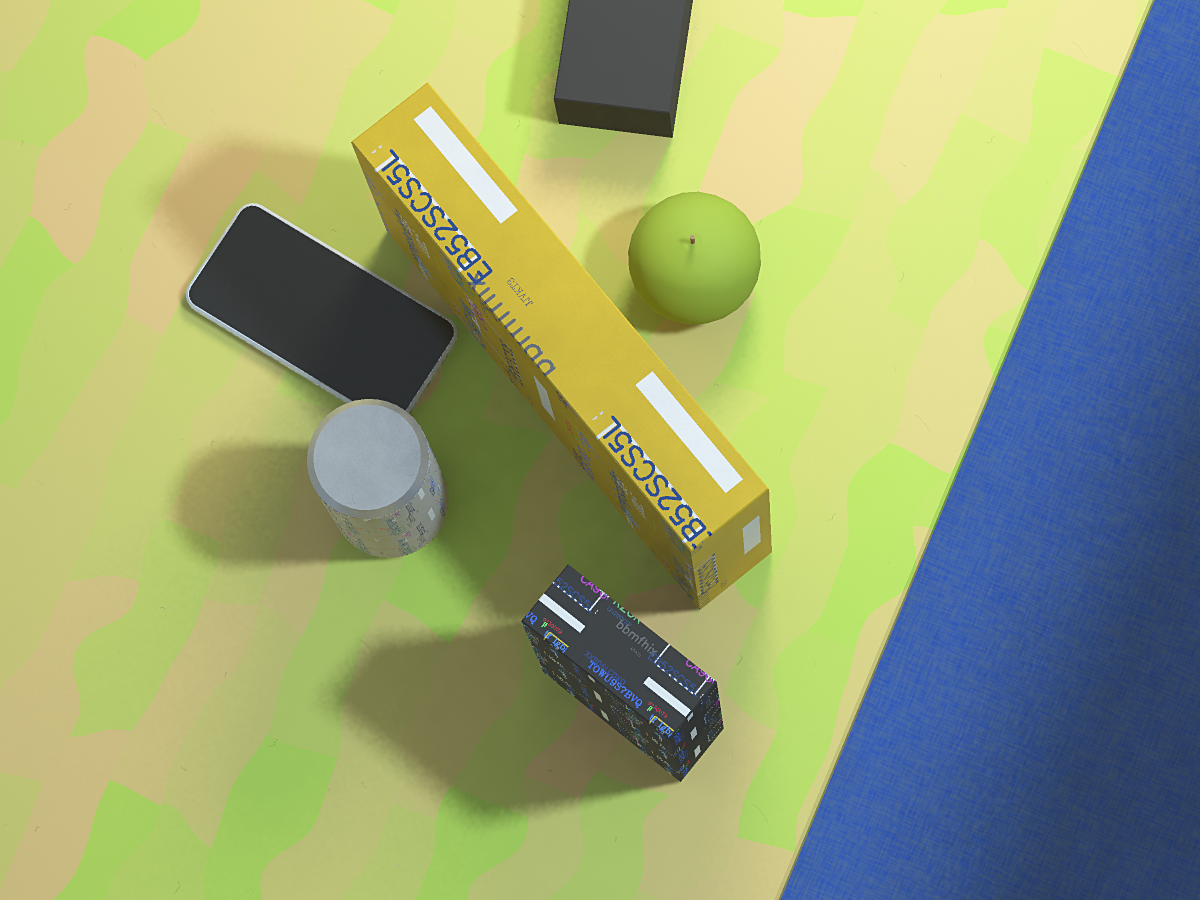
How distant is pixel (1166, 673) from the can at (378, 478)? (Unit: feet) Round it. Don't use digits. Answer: three feet
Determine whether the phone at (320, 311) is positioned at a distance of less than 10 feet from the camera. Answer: yes
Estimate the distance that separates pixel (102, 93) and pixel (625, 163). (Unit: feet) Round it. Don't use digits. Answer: one foot
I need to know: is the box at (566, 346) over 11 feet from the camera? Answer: no
